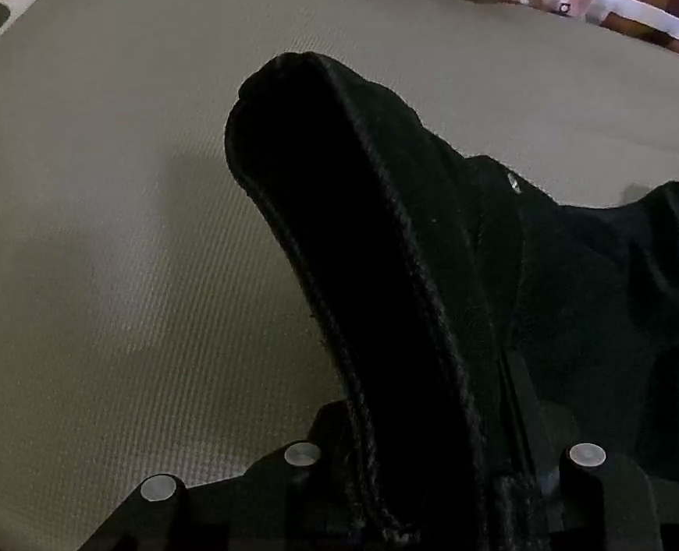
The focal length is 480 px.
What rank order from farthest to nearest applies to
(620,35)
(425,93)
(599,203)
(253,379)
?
(620,35) → (425,93) → (599,203) → (253,379)

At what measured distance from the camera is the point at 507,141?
0.989 feet

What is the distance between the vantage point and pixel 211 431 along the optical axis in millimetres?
205

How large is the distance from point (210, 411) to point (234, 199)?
0.119 m

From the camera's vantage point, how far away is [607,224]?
23.9 centimetres

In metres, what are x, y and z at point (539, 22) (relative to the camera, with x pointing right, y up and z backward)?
(0.184, 0.245, -0.385)

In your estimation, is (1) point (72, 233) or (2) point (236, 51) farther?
(2) point (236, 51)

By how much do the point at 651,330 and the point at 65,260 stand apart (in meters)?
0.323

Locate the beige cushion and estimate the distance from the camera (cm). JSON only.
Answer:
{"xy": [50, 256], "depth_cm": 24.4}

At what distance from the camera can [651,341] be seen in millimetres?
210

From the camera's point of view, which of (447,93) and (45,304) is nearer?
(45,304)

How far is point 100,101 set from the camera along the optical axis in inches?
12.11

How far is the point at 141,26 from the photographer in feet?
1.168

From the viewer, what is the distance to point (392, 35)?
1.179 ft

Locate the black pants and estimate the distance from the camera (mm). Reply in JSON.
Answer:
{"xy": [674, 302], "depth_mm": 212}

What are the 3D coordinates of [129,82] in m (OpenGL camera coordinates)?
(-0.165, 0.138, -0.318)

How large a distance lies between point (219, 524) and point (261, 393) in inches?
5.56

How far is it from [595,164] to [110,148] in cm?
33.2

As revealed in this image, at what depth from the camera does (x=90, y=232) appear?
25.3cm
